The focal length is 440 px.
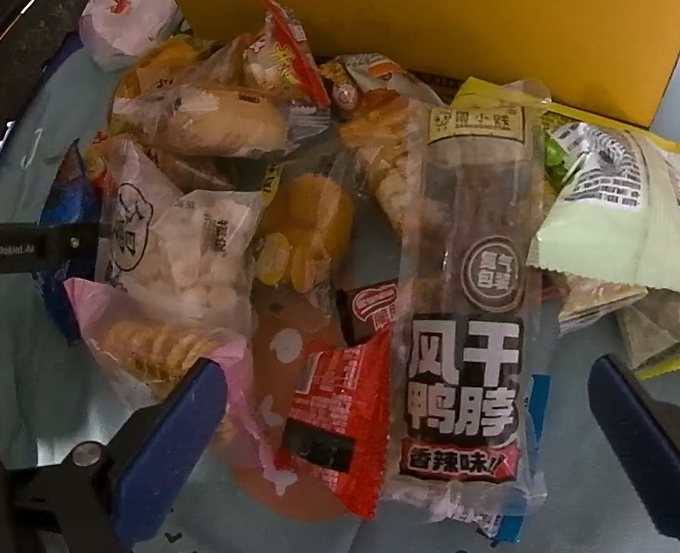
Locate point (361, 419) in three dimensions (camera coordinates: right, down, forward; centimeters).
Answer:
(0.6, 4.5, 13.2)

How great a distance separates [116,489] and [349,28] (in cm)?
23.6

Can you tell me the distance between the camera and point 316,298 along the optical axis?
19.3 centimetres

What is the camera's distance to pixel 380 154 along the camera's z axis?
0.658 ft

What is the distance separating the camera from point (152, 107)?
217 mm

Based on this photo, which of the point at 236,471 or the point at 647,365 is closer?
the point at 647,365

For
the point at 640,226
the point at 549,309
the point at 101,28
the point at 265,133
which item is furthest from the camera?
the point at 101,28

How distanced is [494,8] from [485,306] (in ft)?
0.431

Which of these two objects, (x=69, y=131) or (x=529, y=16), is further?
(x=69, y=131)

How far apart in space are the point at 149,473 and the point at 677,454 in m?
0.099

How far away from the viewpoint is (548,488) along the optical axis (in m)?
0.150

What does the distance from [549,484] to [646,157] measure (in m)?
0.137

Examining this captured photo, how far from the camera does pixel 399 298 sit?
0.533ft

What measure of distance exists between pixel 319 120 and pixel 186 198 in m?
0.076

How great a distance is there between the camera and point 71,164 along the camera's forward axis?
231mm

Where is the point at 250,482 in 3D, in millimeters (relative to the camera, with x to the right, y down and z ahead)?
(-45, 98, 191)

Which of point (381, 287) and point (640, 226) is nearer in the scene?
point (640, 226)

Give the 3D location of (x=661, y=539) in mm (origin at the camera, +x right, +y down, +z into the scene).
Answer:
(128, 118, 123)

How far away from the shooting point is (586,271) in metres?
0.132

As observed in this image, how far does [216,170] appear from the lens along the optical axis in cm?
23.5

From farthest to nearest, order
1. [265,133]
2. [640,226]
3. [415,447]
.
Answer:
[265,133], [415,447], [640,226]

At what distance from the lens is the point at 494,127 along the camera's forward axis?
0.153m

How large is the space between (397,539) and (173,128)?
0.219 metres
